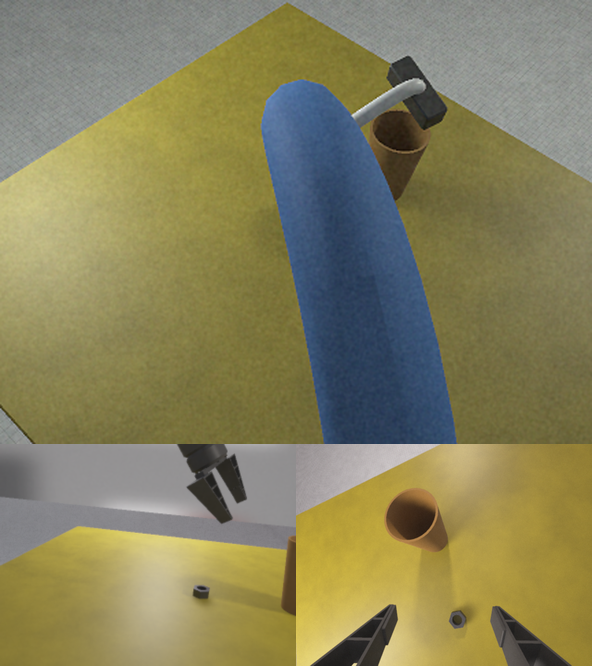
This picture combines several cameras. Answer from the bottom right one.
What's the depth to the nut @ (453, 622)? Measure in cm. Round it.
25 cm

I'm trying to tell which is farther from the camera, the surface at (310, 504) or the cup @ (416, 520).
the surface at (310, 504)

I want to know how far the surface at (474, 552) is from the camera. Measure in cm. Round it.
27 cm

What's the depth to the surface at (301, 577)? Measure in cm. Round it.
36 cm

I want to know how far the surface at (477, 663) is from the camera. Measure in cm. Round it.
24 cm

I need to know which of the surface at (300, 493) and the surface at (572, 511) is farther from the camera.
the surface at (300, 493)

Please verify whether the lens is less than 50 cm from the surface at (498, 570).
yes

